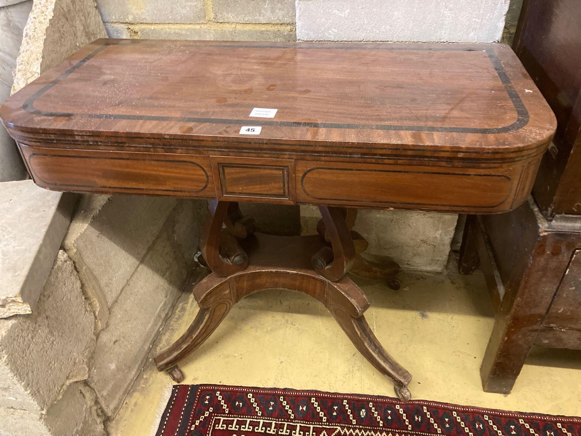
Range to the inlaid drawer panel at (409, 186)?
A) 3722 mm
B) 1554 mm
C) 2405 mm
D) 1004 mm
D

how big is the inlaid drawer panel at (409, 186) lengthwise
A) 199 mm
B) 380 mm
B

